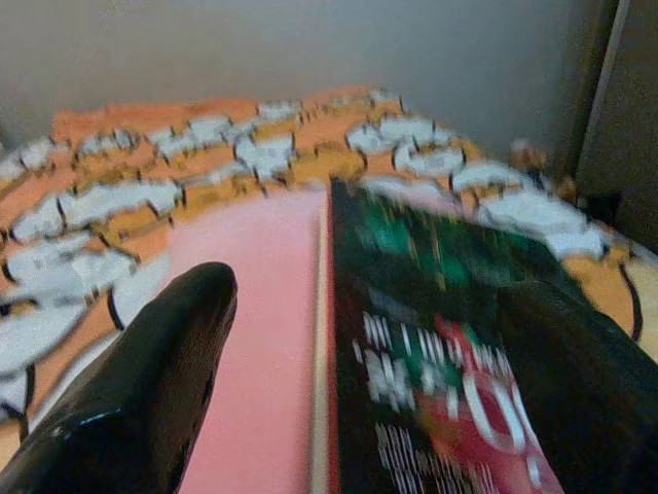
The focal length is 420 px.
What's the camera depth reading for the surface at (46, 300)? Reply in plain English.
Answer:
It's roughly 41.3 centimetres from the lens.
is the surface at (373, 206) closer than 10 centimetres to the camera
(Y/N)
Answer:
N
Along the viewing direction, how far away is the surface at (123, 263)? Reply in plain English.
Answer:
Somewhere near 45.8 centimetres.
